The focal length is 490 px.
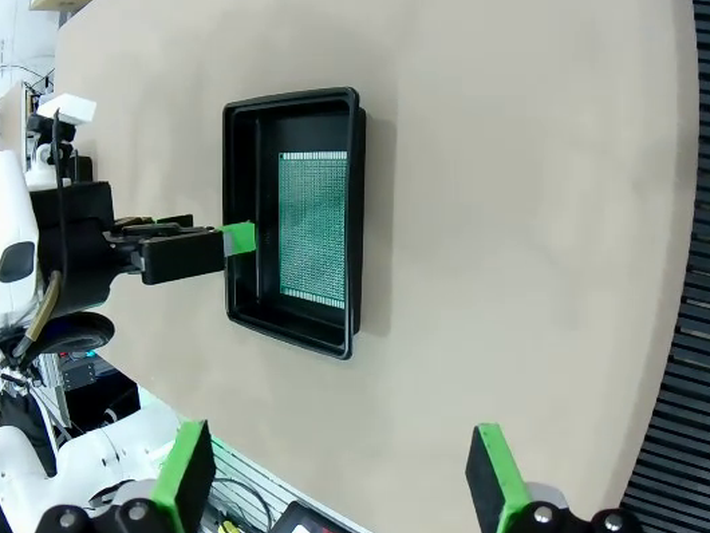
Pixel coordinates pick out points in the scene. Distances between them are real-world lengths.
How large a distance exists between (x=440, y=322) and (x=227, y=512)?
2.444 ft

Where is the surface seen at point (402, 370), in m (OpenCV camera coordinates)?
(0.035, 0.076, 0.347)

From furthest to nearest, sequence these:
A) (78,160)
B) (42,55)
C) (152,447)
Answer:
(42,55), (152,447), (78,160)

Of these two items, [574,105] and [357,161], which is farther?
[357,161]

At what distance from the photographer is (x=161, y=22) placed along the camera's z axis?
47.3 cm

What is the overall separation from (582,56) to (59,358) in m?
2.048

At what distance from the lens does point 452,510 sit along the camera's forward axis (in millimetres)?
336

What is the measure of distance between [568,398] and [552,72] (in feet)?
0.636

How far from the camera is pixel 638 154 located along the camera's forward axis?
0.738ft

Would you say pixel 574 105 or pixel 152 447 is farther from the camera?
pixel 152 447

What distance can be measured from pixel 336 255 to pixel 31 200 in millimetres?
222

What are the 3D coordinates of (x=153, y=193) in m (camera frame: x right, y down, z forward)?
(-0.237, -0.089, 0.530)

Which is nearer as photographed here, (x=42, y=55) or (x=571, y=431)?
(x=571, y=431)

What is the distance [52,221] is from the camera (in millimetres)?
255

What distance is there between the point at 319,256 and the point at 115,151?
0.384 m

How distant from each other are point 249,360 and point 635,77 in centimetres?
40.6

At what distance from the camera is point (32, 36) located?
2547 mm

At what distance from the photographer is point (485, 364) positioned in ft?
0.997

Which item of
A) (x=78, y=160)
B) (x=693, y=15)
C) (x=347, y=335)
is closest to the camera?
(x=693, y=15)

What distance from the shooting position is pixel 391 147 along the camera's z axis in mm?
323

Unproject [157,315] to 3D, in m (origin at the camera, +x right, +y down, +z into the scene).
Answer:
(-0.250, 0.060, 0.572)

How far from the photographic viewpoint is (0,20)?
2.328 m

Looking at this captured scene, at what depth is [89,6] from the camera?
0.599m
